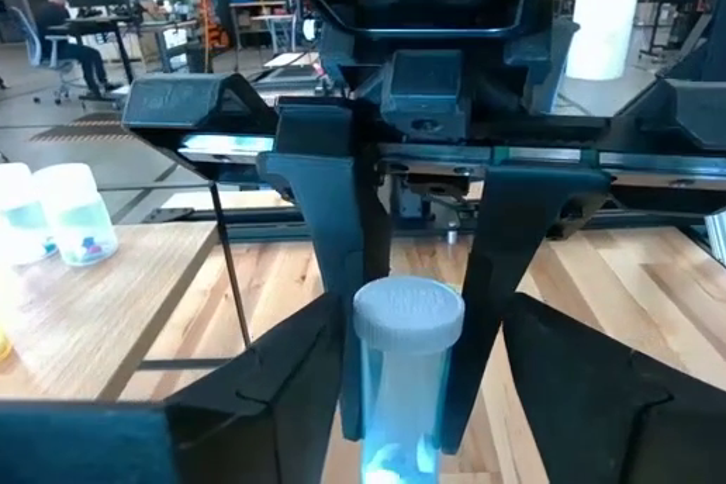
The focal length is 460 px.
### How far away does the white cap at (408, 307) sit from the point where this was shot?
11.1 cm

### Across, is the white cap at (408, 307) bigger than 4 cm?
No

